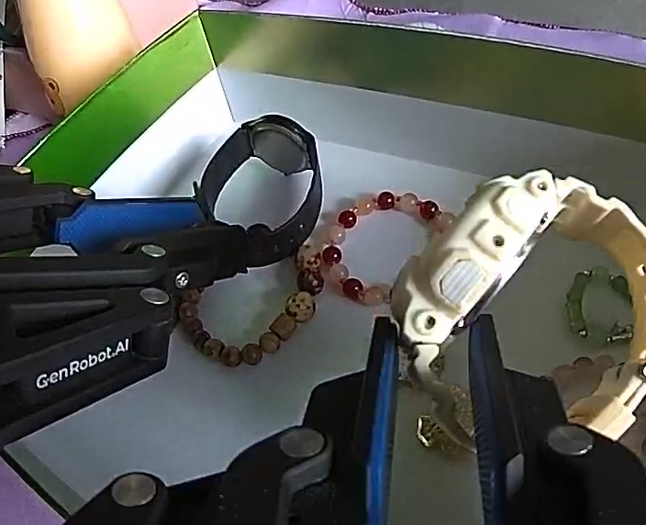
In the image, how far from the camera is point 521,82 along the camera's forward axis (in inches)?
7.81

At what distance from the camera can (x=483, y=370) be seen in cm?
9.7

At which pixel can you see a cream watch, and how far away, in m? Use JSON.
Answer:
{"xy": [492, 255], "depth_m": 0.106}

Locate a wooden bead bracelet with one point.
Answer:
[233,338]

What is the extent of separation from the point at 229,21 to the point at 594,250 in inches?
7.78

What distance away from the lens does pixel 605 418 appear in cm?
10.4

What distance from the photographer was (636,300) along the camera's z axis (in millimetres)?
119

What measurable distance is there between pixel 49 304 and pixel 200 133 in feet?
0.648

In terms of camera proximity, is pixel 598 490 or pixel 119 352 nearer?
pixel 598 490

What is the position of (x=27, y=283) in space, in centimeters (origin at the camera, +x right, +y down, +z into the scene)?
(-7.0, 0.7, 12.0)

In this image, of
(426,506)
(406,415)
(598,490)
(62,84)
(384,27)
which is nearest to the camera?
(598,490)

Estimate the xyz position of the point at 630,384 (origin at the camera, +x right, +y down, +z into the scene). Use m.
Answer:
(0.064, 0.028, 0.107)

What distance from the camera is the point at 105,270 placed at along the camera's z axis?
135 millimetres

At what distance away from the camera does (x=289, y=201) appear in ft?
0.863

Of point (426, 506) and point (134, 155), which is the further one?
point (134, 155)

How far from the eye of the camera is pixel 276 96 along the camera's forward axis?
277mm

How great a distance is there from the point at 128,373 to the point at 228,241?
70mm

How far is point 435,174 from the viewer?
0.252 meters

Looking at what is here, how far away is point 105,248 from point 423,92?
142 millimetres
